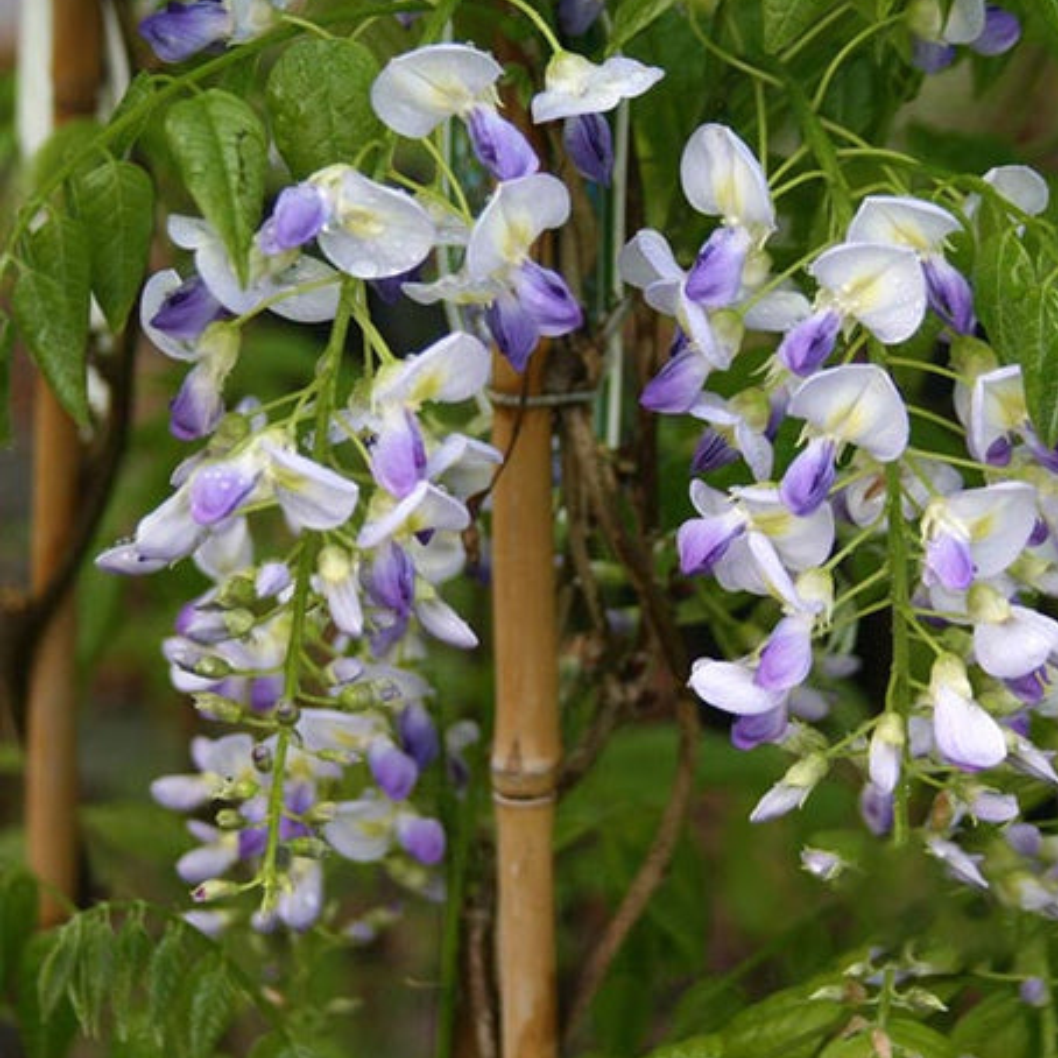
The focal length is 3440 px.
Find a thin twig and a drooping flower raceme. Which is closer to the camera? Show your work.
Thin twig: at (644, 872), depth: about 76.2 cm
Drooping flower raceme: at (914, 544), depth: about 64.6 cm
Comparison: 64.6 < 76.2
Closer: drooping flower raceme
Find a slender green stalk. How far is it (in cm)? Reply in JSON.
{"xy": [301, 593], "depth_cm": 61.2}
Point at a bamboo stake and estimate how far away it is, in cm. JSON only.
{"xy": [527, 725], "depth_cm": 73.2}
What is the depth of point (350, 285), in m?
0.60
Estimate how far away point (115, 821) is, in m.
1.00
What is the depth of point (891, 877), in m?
0.72
